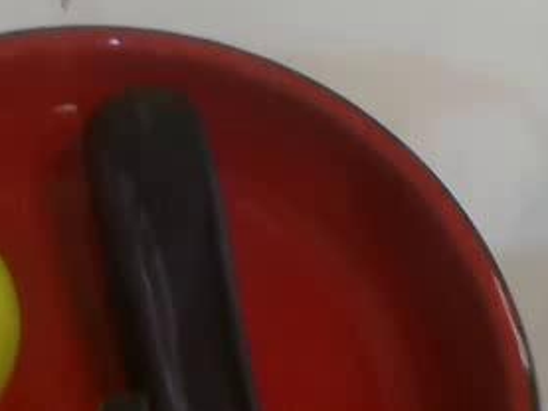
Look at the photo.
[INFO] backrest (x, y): Can't see any backrest
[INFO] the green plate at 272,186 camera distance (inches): No green plate in this image
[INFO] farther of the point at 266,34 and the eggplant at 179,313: point at 266,34
